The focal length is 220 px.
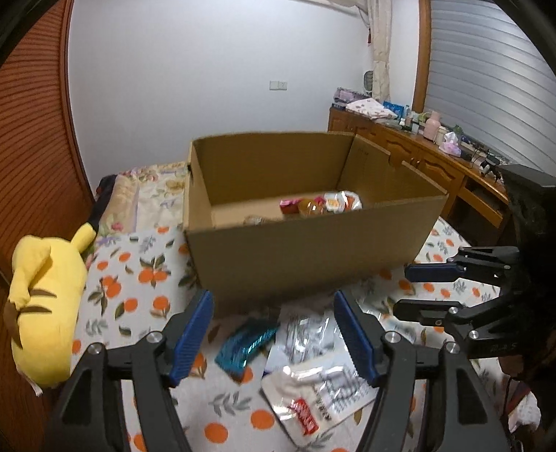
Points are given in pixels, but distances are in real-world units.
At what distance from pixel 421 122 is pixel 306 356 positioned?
197.3 cm

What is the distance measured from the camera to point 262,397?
0.504 feet

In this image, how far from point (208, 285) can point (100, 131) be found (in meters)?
2.107

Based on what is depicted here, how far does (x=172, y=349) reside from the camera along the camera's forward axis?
0.066m

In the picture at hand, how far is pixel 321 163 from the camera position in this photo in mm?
410

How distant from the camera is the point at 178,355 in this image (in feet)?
0.212

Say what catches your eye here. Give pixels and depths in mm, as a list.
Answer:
- bedsheet [131,284]: 236 mm
- teal packet [245,343]: 181 mm
- cardboard box [305,254]: 190 mm

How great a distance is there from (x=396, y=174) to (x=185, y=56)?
1.904 meters

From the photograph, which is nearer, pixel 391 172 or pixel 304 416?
pixel 304 416

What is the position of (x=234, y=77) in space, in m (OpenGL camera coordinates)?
(-0.366, 1.291, -1.594)

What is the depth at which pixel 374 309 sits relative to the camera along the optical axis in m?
0.234

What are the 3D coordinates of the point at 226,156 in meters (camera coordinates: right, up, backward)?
(-0.083, 0.114, -0.345)

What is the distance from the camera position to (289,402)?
145mm

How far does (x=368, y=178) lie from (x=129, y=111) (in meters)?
1.966

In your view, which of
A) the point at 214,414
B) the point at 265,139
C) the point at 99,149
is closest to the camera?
the point at 214,414

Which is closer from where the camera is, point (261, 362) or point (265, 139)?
point (261, 362)

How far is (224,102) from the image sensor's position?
1.705m

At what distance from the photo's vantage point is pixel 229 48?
4.618ft
